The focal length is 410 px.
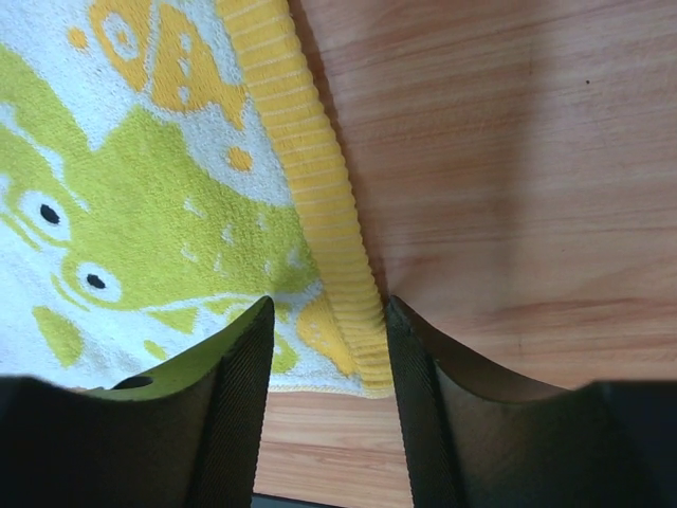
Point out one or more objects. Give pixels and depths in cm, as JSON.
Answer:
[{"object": "towel", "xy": [159, 192], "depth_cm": 14.0}]

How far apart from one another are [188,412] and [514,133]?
97 mm

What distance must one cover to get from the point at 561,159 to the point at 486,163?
1.8cm

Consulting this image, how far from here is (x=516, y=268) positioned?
0.414ft

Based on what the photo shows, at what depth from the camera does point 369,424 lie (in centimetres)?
19.6

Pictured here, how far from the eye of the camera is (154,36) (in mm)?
111

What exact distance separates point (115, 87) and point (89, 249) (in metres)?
0.077

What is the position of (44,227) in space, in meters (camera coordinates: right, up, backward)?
(-0.122, 0.011, -0.171)

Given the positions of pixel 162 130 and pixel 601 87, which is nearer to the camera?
pixel 601 87

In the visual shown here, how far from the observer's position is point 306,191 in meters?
0.124

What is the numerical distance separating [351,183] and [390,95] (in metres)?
0.029

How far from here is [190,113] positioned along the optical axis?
12.0 cm

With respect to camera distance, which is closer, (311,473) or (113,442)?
(113,442)

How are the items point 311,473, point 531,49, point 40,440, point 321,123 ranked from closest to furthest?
1. point 40,440
2. point 531,49
3. point 321,123
4. point 311,473

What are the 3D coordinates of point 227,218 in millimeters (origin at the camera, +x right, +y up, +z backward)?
(-36, 11, -138)

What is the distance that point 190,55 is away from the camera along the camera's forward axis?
0.111m

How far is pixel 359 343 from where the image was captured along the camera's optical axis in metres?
0.154

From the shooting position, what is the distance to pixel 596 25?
0.286 ft
